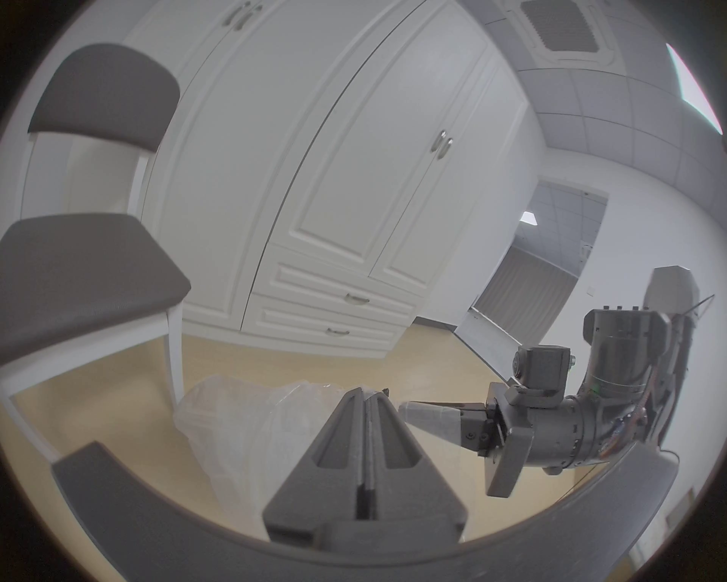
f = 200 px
**Question:** What is the true 3D distance from the spot at pixel column 194, row 317 to the spot at pixel column 481, row 309?
**Answer:** roughly 711.5 centimetres

**Question:** Would you say the spot at pixel column 481, row 309 or the spot at pixel column 278, row 208 is farther from the camera?
**Answer:** the spot at pixel column 481, row 309

**Question:** Could you estimate how far the spot at pixel column 383, row 215 is from the camera?
**Answer:** roughly 67.8 centimetres

**Question:** What distance separates the spot at pixel column 498, row 284 from the camera?
**Answer:** roughly 576.5 centimetres

